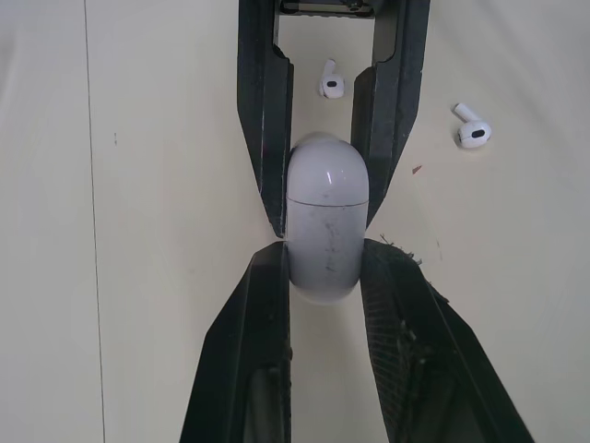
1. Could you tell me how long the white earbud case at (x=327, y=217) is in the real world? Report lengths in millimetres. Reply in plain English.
The span of the white earbud case at (x=327, y=217) along its longest direction is 41 millimetres.
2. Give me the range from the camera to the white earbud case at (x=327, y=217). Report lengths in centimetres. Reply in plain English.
From the viewpoint of this photo, the white earbud case at (x=327, y=217) is 8.2 centimetres away.
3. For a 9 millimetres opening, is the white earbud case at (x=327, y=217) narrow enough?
Nope.
